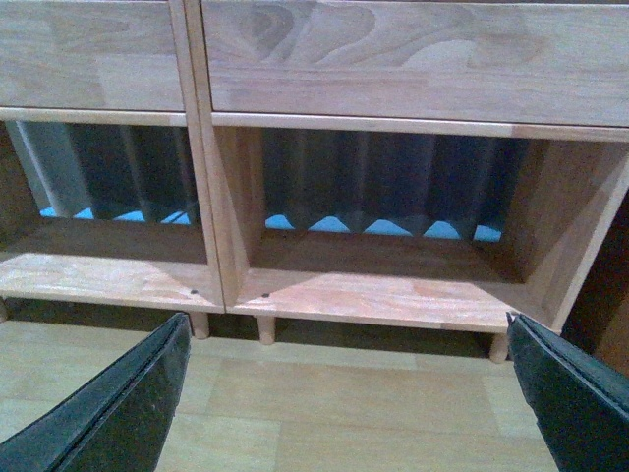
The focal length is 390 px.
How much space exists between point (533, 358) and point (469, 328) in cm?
67.6

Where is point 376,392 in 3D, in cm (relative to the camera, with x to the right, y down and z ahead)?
(11.3, 27.7, 70.8)

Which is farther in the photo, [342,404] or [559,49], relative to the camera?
[342,404]

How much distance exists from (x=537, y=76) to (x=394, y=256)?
1.579ft

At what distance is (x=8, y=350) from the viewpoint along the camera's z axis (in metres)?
0.77

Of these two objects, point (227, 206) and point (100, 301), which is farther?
point (100, 301)

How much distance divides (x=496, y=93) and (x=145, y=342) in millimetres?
511

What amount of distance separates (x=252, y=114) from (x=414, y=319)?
46.0cm

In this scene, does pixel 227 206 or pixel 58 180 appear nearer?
pixel 227 206

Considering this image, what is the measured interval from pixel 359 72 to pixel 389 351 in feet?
1.74

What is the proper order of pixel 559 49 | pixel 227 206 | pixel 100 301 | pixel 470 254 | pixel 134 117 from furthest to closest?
pixel 470 254, pixel 100 301, pixel 227 206, pixel 134 117, pixel 559 49

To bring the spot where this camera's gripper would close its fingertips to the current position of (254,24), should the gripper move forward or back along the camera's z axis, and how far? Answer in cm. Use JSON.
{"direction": "forward", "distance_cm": 36.6}

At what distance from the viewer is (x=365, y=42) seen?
0.46 meters

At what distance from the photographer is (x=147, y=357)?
3.18 inches

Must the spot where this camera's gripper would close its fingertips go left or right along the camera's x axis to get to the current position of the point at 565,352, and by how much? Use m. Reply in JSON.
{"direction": "right", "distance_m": 0.045}

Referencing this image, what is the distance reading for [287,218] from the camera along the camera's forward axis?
92.6cm

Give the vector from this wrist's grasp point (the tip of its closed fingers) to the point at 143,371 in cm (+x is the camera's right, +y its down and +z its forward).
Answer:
(-4.2, 0.4, -2.3)

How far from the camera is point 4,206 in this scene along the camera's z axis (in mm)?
862

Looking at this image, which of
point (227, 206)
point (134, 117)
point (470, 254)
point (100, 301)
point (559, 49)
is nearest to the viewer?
point (559, 49)

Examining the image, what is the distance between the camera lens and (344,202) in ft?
2.98

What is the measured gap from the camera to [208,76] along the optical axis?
0.50 m

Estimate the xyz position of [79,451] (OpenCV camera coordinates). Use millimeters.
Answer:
(-37, 33, 61)

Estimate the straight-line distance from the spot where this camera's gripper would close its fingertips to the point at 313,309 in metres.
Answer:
0.65

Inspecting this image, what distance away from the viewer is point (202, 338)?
79.9 centimetres

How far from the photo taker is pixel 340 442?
24.74 inches

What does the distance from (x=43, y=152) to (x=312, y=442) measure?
2.839 ft

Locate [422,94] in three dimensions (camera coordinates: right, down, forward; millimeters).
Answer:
(133, -180, 483)
